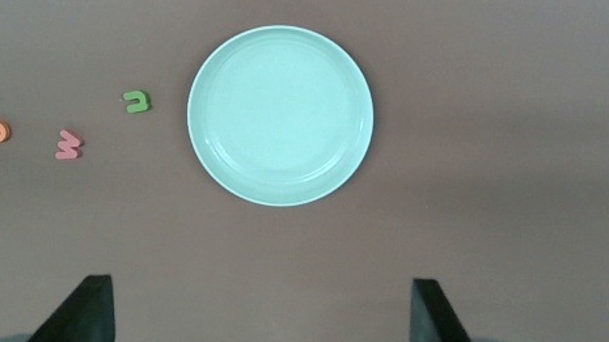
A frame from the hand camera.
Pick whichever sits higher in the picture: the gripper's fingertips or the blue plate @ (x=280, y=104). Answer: The blue plate @ (x=280, y=104)
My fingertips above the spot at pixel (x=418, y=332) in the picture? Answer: Yes
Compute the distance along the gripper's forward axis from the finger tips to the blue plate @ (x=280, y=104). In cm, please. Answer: Roughly 39.8 cm
